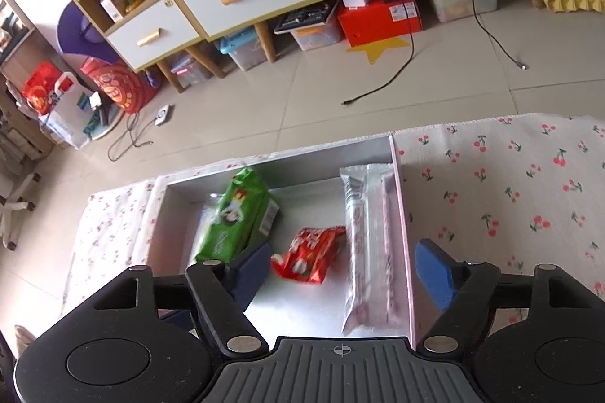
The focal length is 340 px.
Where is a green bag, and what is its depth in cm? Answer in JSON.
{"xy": [246, 211], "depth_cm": 27.1}
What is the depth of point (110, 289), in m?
0.068
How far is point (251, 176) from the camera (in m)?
0.284
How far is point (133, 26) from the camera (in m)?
0.903
